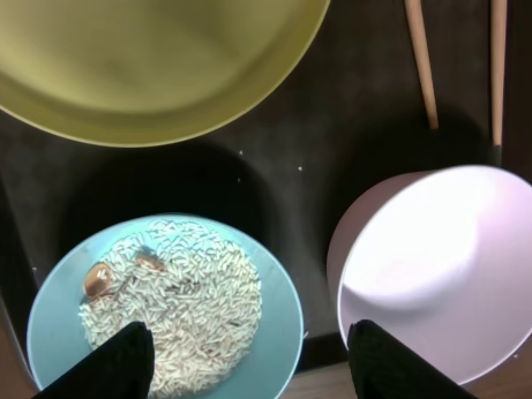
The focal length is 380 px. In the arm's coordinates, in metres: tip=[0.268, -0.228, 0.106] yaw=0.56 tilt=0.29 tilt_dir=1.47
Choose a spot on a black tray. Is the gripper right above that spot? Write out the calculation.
Black tray: pixel (271, 177)
Where the gripper would land: (210, 230)
Offset right in the image ≈ 0.034 m
Offset up in the image ≈ 0.026 m
Image right, in the arm's axes = (cos(yaw), sin(yaw)) = (cos(0.56), sin(0.56)) = (0.847, 0.531)
Image up, in the arm's axes = (-sin(yaw), cos(yaw)) = (-0.531, 0.847)
Move = offset right * image right + offset up * image up = 0.034 * (0.847, 0.531) + 0.026 * (-0.531, 0.847) = (0.015, 0.040) m
New position = tip + move = (0.268, -0.228) + (0.015, 0.040) = (0.283, -0.188) m
Length of the move = sqrt(0.015^2 + 0.040^2) = 0.043 m
Lined up (within 0.02 m)? 0.043 >= 0.02, so no
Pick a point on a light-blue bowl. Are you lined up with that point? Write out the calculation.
Light-blue bowl: pixel (250, 390)
Where the gripper would land: (210, 230)
Offset right in the image ≈ 0.018 m
Offset up in the image ≈ -0.079 m
Image right, in the arm's axes = (cos(yaw), sin(yaw)) = (cos(0.56), sin(0.56)) = (0.847, 0.531)
Image up, in the arm's axes = (-sin(yaw), cos(yaw)) = (-0.531, 0.847)
Move = offset right * image right + offset up * image up = 0.018 * (0.847, 0.531) + (-0.079) * (-0.531, 0.847) = (0.057, -0.057) m
New position = tip + move = (0.268, -0.228) + (0.057, -0.057) = (0.325, -0.285) m
Length of the move = sqrt(0.057^2 + (-0.057)^2) = 0.081 m
Lined up (within 0.02 m)? 0.081 >= 0.02, so no
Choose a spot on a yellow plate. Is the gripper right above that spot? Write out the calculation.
Yellow plate: pixel (120, 73)
Where the gripper would land: (210, 230)
Offset right in the image ≈ -0.041 m
Offset up in the image ≈ 0.076 m
Image right, in the arm's axes = (cos(yaw), sin(yaw)) = (cos(0.56), sin(0.56)) = (0.847, 0.531)
Image up, in the arm's axes = (-sin(yaw), cos(yaw)) = (-0.531, 0.847)
Move = offset right * image right + offset up * image up = -0.041 * (0.847, 0.531) + 0.076 * (-0.531, 0.847) = (-0.075, 0.043) m
New position = tip + move = (0.268, -0.228) + (-0.075, 0.043) = (0.193, -0.185) m
Length of the move = sqrt((-0.075)^2 + 0.043^2) = 0.086 m
Lined up (within 0.02 m)? 0.086 >= 0.02, so no
